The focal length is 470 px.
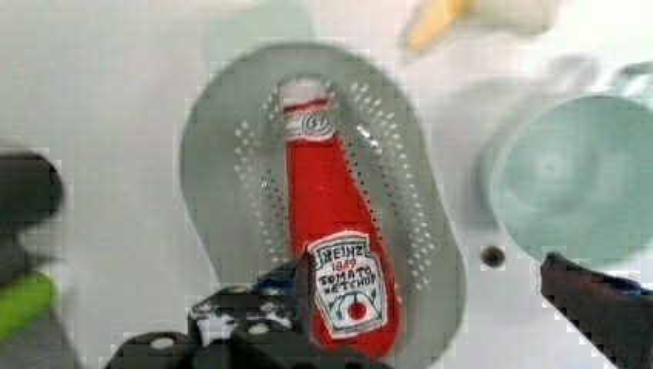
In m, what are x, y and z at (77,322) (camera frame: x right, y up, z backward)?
(-0.184, -0.103, -0.343)

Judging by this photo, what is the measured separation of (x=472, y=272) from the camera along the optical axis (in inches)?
14.86

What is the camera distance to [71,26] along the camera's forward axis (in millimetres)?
367

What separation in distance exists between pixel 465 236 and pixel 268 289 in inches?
11.16

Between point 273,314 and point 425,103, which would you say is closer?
point 273,314

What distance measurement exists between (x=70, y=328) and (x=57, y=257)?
0.05m

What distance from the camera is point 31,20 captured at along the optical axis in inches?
14.32

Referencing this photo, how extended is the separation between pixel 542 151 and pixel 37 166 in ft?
1.24

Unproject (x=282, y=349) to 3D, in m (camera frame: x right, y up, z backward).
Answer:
(-0.010, -0.034, -0.094)

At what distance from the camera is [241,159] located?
0.34 m

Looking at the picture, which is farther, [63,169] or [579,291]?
[63,169]

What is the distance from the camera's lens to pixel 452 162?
0.38 m

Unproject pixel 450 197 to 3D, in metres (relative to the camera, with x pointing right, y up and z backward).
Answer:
(0.093, -0.015, -0.380)

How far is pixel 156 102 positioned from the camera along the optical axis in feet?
1.20

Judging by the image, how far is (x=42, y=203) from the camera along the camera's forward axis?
1.108 feet

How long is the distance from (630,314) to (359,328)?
0.21 meters

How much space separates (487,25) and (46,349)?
1.350 feet

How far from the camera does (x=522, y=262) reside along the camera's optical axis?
15.00 inches

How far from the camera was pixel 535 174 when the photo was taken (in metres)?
0.38

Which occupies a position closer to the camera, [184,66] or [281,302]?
[281,302]

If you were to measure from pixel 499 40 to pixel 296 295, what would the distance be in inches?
12.97
